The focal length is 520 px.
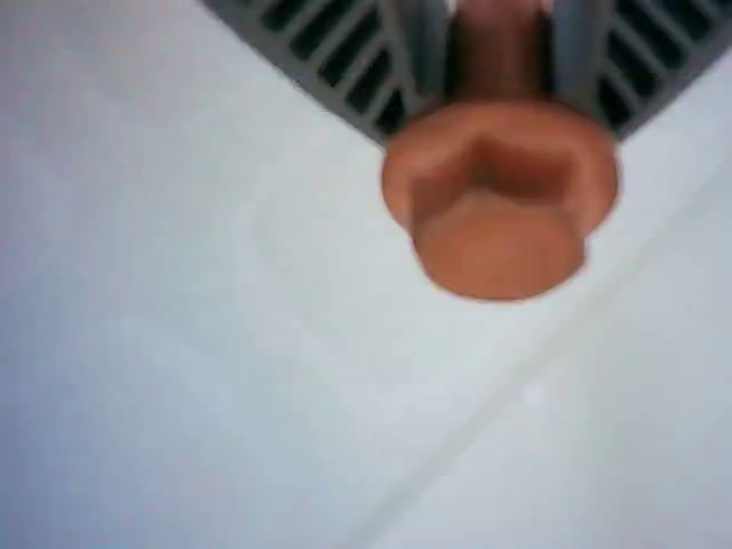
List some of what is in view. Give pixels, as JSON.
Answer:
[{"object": "bolt", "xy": [500, 200]}]

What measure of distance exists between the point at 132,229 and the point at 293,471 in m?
0.13

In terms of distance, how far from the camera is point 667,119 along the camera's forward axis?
0.20m

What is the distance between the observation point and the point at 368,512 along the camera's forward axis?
243 mm

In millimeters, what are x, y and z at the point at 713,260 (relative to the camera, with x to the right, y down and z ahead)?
(147, -6, 220)

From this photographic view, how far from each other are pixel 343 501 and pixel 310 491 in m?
0.02

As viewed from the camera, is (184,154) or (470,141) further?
(184,154)

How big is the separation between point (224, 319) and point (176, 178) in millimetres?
60

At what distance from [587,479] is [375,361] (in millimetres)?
116

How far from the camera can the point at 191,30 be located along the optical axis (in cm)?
19.1

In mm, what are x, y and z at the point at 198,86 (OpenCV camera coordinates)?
(-63, -71, 195)

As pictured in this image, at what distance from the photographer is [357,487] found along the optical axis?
0.24m

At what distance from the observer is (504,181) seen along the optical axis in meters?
0.07

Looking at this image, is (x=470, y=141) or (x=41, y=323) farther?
(x=41, y=323)

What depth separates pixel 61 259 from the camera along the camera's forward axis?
20.9 cm

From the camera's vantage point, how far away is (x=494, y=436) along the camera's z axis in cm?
23.6

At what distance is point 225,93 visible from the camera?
0.644 ft
